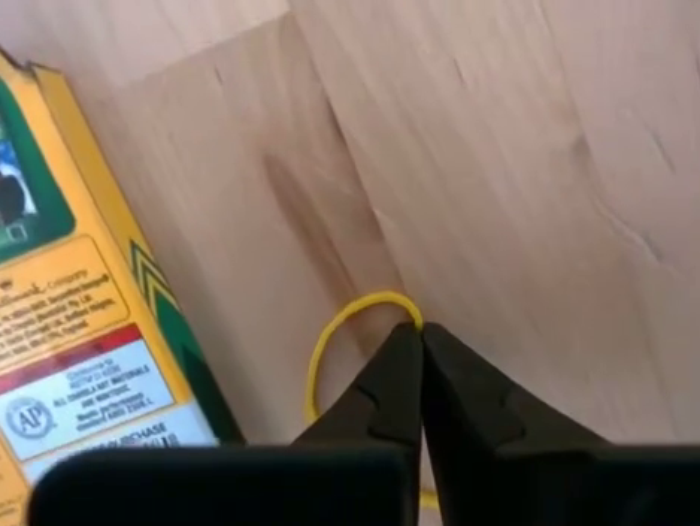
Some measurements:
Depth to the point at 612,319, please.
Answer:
Around 0.104 m.
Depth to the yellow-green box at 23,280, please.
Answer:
Around 0.097 m.
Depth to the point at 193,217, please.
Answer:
Around 0.104 m.
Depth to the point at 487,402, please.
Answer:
Around 0.068 m.
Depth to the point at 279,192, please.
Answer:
Around 0.102 m.
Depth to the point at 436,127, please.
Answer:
Around 0.098 m.
